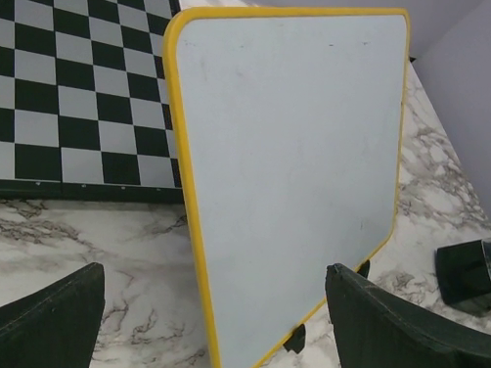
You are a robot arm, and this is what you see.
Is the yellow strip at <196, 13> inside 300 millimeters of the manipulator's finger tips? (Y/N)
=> Y
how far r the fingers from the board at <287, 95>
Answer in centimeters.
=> 18.5 centimeters
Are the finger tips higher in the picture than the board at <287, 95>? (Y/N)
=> N
